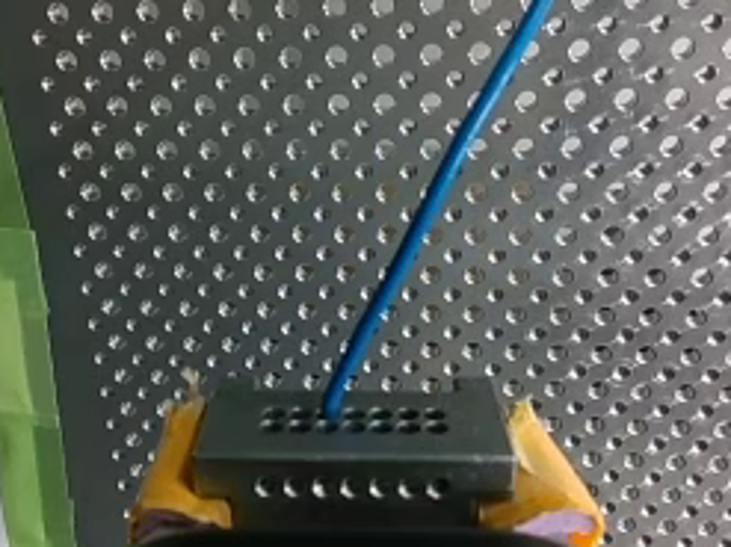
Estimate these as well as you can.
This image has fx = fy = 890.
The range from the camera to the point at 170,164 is 16.1 inches.
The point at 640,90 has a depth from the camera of 14.8 inches.
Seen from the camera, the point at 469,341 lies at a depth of 16.9 inches.
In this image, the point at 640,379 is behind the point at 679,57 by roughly 2.4 inches.
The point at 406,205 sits 15.9 inches from the camera.
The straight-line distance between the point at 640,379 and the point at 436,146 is 5.9 inches.
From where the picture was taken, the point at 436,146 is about 15.5 inches away.
